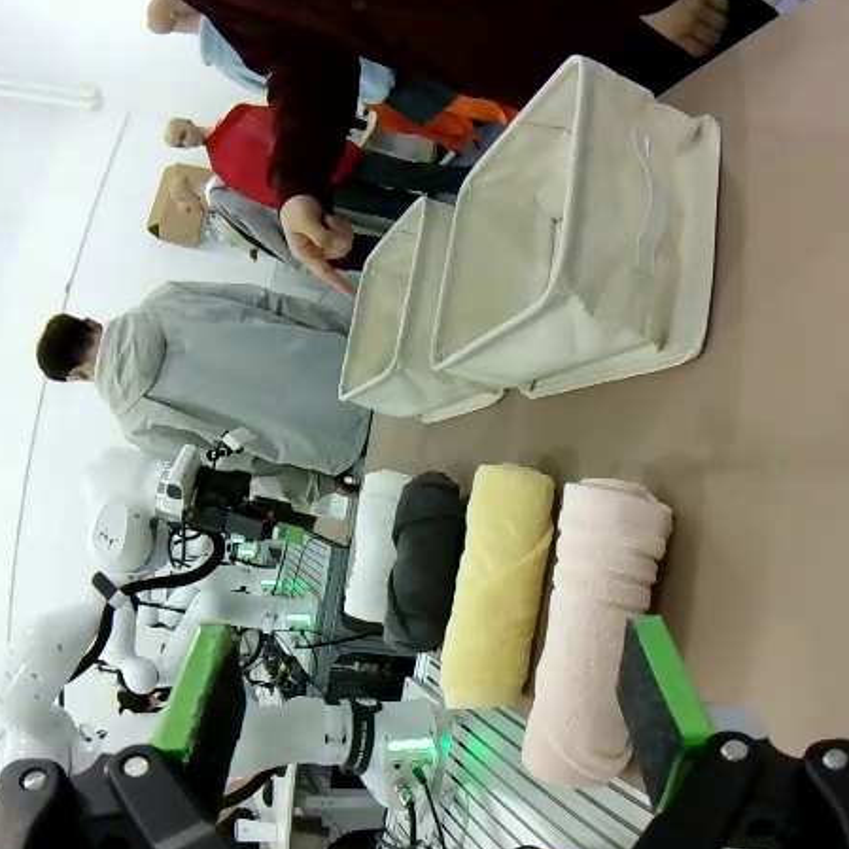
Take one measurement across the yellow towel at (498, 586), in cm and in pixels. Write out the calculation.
Actual size ≈ 21.8 cm
Opposite edges: (476, 708), (520, 468)
Size in pixels = √((520 - 476)² + (708 - 468)²) = 244 px
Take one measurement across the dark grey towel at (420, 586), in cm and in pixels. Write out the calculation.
Actual size ≈ 21.1 cm
Opposite edges: (411, 650), (437, 473)
Size in pixels = √((437 - 411)² + (650 - 473)²) = 179 px
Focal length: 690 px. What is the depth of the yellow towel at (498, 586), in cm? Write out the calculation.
Distance = focal length · actual size / size in pixels = 690 · 21.8 / 244 = 61.6 cm
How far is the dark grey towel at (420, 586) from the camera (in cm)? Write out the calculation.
Distance = focal length · actual size / size in pixels = 690 · 21.1 / 179 = 81.3 cm
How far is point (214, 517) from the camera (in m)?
0.907
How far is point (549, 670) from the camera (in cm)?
45.7
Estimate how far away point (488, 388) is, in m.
0.763
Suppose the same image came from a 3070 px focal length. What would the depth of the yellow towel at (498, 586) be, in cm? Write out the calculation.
Distance = focal length · actual size / size in pixels = 3070 · 21.8 / 244 = 274.3 cm
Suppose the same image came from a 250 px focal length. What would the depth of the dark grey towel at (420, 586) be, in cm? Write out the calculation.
Distance = focal length · actual size / size in pixels = 250 · 21.1 / 179 = 29.5 cm
